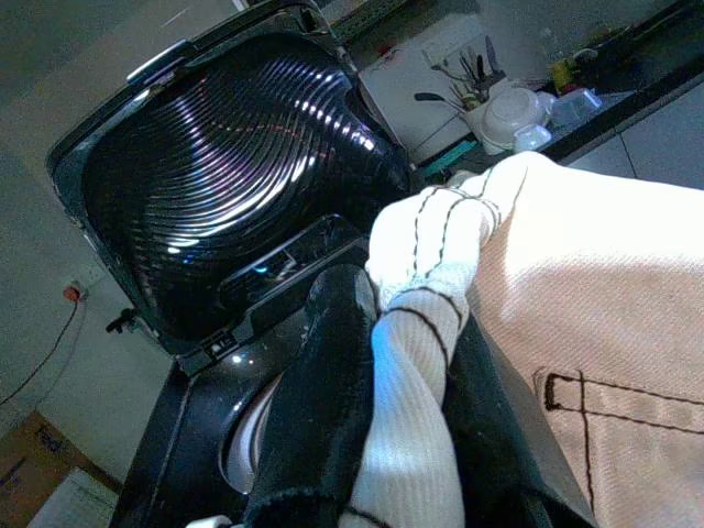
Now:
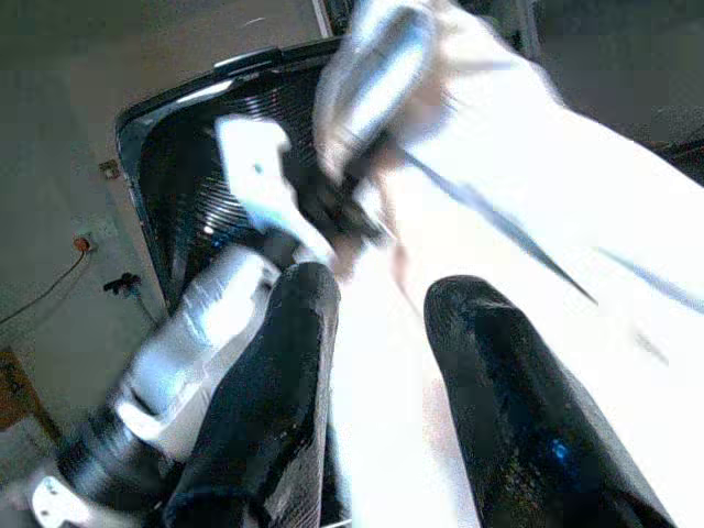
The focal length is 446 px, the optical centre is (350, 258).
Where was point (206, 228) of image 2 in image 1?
[169, 249]
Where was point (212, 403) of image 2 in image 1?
on the gripper
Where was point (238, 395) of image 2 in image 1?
on the gripper
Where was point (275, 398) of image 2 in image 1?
on the gripper
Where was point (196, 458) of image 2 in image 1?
on the gripper
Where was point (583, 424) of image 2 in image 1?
on the gripper
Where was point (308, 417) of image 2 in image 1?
on the gripper
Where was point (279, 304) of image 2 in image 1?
on the gripper
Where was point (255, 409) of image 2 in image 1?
on the gripper
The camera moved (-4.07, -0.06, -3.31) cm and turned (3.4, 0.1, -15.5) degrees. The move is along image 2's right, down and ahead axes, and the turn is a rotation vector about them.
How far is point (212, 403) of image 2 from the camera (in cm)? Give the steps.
Same point in image 1: it moves with the camera, so can't triangulate
Depth by eye ≈ 6.3 cm
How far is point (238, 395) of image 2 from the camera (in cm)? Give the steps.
Same point in image 1: it moves with the camera, so can't triangulate
Depth by eye ≈ 6.2 cm
